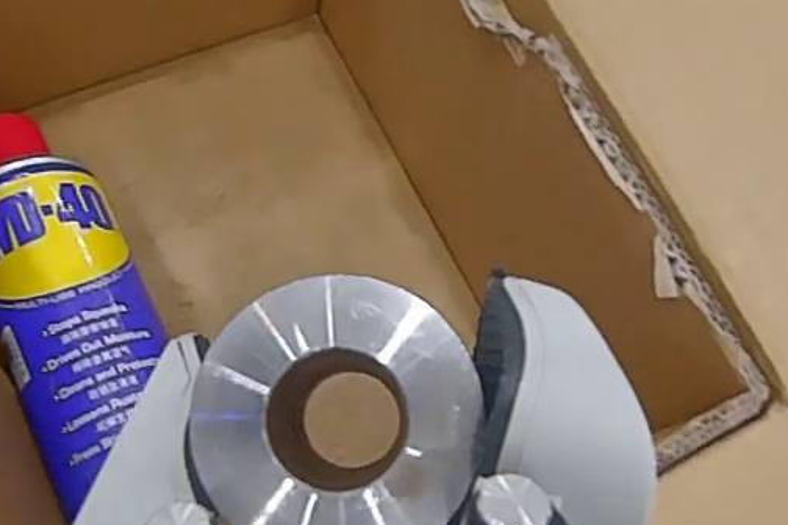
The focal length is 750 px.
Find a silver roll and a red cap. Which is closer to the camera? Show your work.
Silver roll: at (316, 511), depth ≈ 10.1 cm
Red cap: at (3, 139), depth ≈ 33.2 cm
Compare the depths: 10.1 < 33.2
Answer: silver roll
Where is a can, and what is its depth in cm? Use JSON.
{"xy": [80, 335], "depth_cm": 29.5}
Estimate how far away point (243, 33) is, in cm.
41.8
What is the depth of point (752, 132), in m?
0.243
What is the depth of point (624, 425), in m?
0.098
